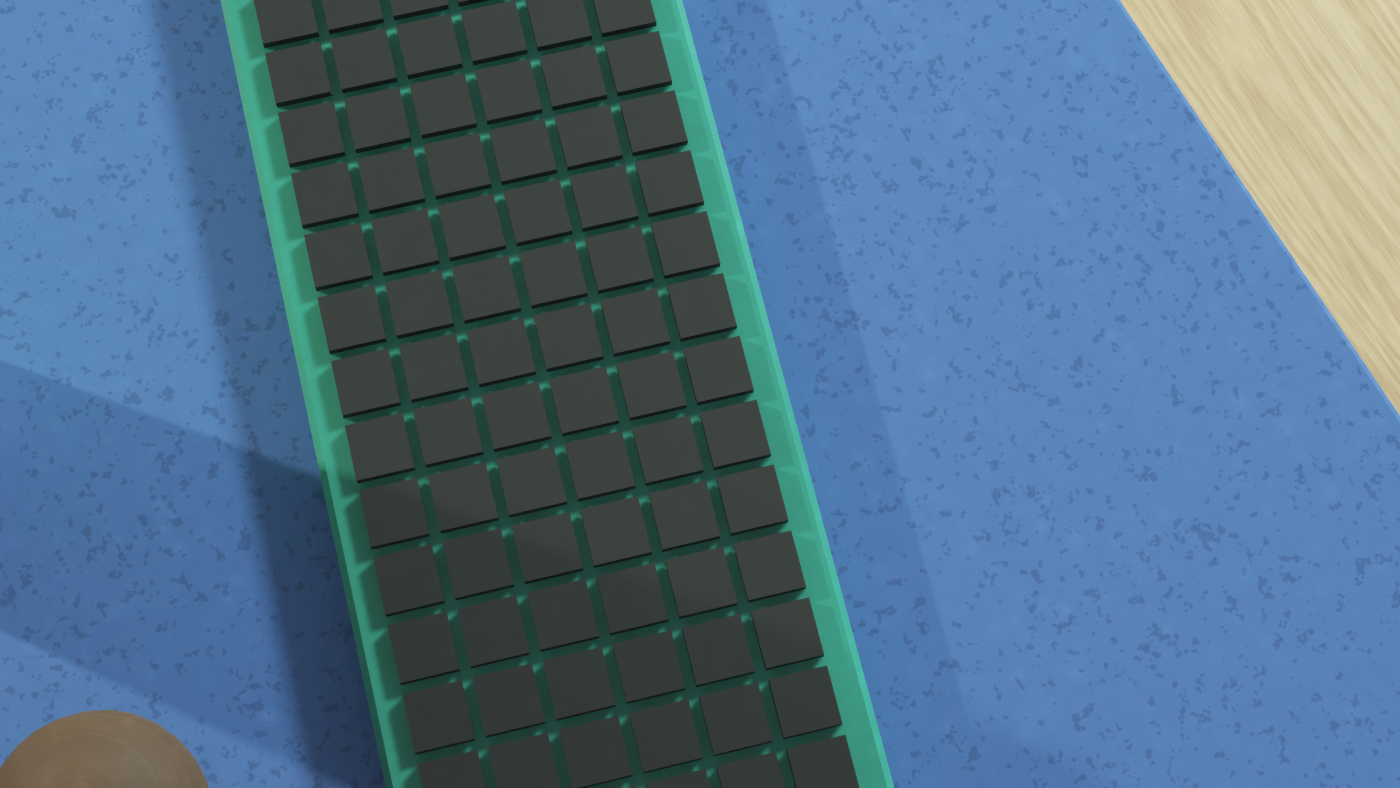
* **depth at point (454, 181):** 27.6 inches.
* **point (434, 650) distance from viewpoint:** 26.1 inches.
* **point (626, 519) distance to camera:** 26.5 inches.
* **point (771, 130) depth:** 28.6 inches.
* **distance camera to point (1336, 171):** 59.7 inches.
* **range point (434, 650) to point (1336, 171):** 39.0 inches.
